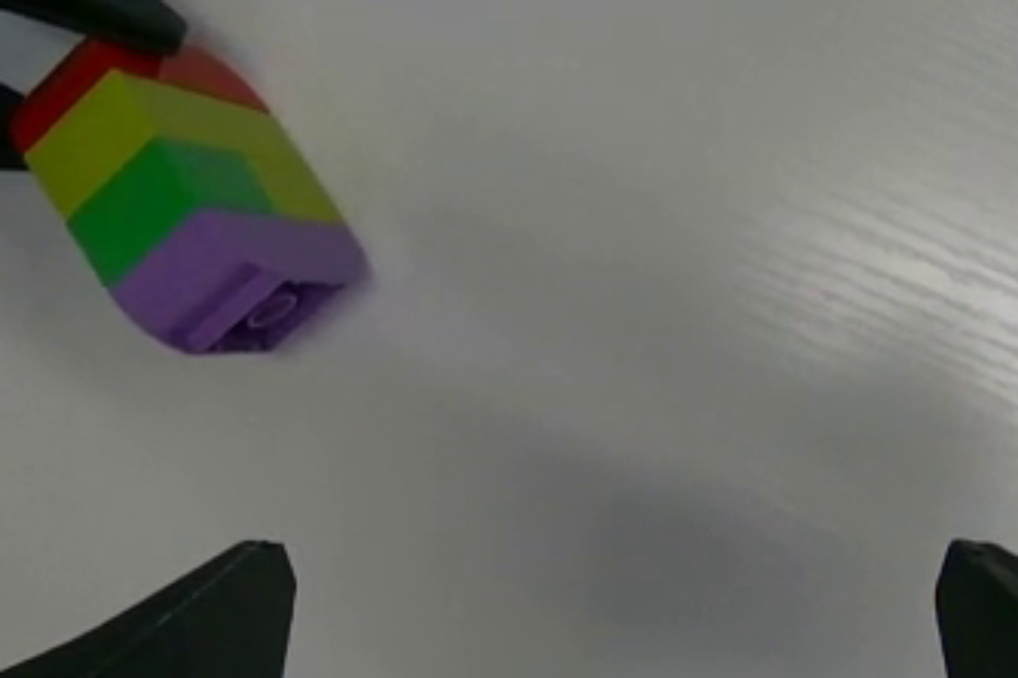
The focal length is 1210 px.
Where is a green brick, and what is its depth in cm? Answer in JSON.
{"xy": [172, 178], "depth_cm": 26.5}
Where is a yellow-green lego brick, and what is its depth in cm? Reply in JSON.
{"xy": [132, 111], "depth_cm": 26.8}
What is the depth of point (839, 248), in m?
0.294
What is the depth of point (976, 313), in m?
0.287
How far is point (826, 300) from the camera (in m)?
0.295
